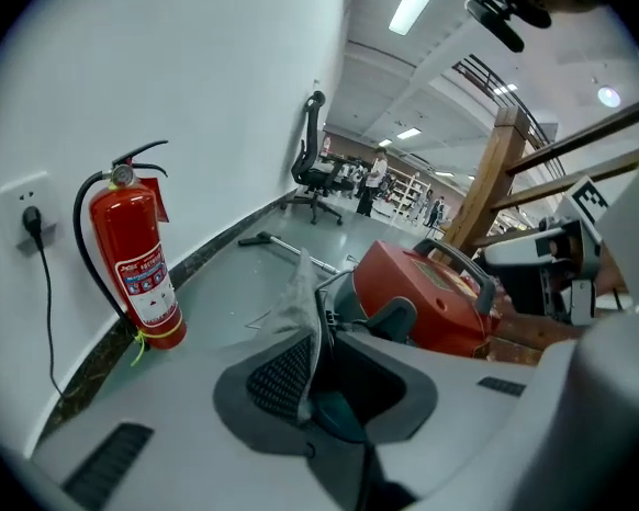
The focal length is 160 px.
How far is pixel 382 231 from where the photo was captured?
215.4 cm

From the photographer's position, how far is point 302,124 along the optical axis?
1.392m

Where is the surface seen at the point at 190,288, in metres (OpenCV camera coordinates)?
(-0.477, 0.125, 0.517)

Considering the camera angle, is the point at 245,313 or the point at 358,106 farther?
the point at 358,106

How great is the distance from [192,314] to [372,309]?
560mm

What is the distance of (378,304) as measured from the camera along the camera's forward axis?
173 mm

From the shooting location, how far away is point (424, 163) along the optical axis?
4672 mm

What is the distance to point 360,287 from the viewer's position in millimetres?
206

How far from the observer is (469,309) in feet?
0.471

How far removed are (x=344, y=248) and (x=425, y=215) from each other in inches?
204.38

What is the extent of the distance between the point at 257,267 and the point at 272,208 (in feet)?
2.898

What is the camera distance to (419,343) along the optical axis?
0.134 meters

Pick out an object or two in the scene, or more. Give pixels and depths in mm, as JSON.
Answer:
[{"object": "vacuum", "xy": [433, 295], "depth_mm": 141}]

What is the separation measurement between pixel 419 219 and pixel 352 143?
11.899ft

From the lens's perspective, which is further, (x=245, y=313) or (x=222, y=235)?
(x=222, y=235)

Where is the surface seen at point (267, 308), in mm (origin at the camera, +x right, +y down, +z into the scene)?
(-192, 196, 578)

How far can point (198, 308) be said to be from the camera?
0.470m

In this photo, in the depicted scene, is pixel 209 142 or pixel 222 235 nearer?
pixel 209 142
